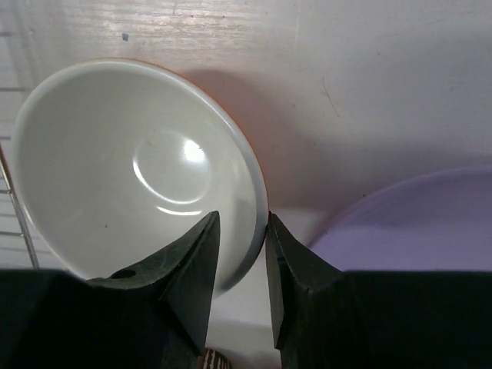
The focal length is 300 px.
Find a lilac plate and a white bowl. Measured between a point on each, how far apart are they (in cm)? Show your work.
Lilac plate: at (429, 222), depth ≈ 16.4 cm
White bowl: at (127, 154), depth ≈ 16.6 cm
Offset across the image ≈ 17.0 cm
Depth offset = 16.6 − 16.4 = 0.2 cm
Distance = √(offset across the image² + depth offset²) = √(17.0² + 0.2²) = 17.0 cm
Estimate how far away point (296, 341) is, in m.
0.063
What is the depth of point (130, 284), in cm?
6.4
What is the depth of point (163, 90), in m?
0.133
